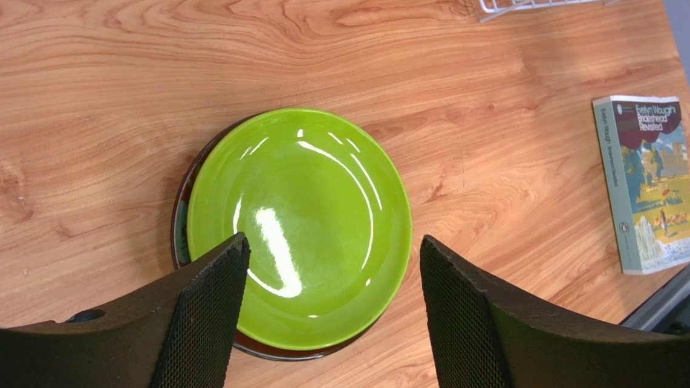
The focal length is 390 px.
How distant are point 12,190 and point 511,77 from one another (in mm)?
409

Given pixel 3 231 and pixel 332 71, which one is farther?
pixel 332 71

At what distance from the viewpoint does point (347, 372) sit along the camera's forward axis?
27.3 centimetres

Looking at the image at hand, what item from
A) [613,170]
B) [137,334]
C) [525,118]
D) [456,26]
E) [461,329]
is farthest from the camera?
[613,170]

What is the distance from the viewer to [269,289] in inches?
9.46

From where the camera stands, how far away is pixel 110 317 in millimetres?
70

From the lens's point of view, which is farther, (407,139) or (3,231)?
(407,139)

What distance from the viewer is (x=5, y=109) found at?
20.1 cm

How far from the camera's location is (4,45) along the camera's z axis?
0.205 metres

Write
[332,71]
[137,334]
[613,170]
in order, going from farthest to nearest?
1. [613,170]
2. [332,71]
3. [137,334]

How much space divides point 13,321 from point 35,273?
25 millimetres

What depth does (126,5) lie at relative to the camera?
236 mm

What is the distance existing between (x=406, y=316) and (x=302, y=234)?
110 millimetres

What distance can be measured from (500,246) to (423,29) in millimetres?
206

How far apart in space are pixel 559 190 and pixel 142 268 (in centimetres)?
38.6

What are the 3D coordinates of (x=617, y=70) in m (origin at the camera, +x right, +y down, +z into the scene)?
(0.335, -0.152, 0.488)

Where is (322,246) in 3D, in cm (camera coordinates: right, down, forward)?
(-1.5, 3.5, 26.3)

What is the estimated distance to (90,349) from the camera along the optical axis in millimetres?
52

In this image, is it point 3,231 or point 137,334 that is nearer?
point 137,334

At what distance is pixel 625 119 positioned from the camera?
17.32 inches

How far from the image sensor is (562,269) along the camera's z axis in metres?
0.394

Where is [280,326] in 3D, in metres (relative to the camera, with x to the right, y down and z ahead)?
(-0.038, 0.078, 0.230)

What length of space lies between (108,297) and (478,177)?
29.8 cm
